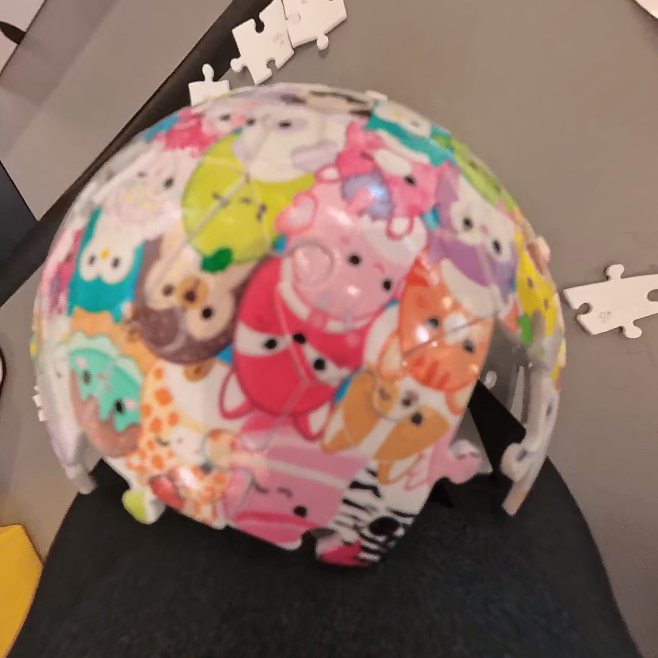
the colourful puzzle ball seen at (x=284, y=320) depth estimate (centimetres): 3.1
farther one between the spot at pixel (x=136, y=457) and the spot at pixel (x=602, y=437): spot at pixel (x=602, y=437)
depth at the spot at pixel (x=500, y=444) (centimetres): 6.6
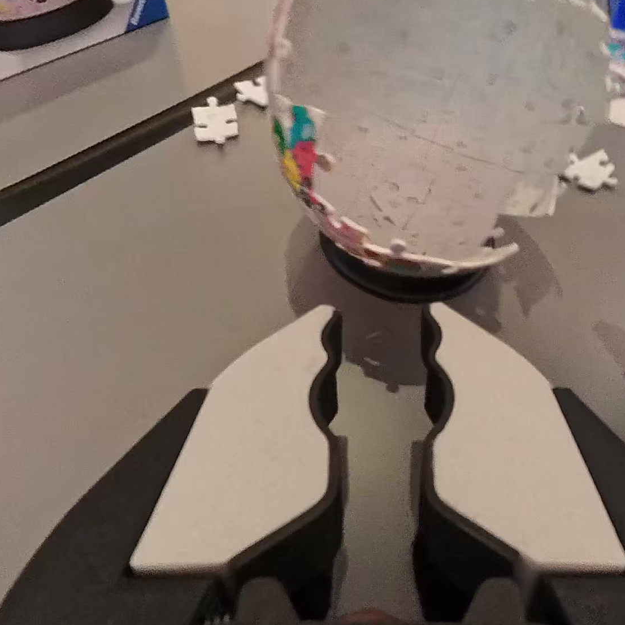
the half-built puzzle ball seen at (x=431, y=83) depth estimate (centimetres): 16.0
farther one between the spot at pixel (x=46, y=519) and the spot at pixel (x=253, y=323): spot at pixel (x=253, y=323)
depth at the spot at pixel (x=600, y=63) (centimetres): 15.8
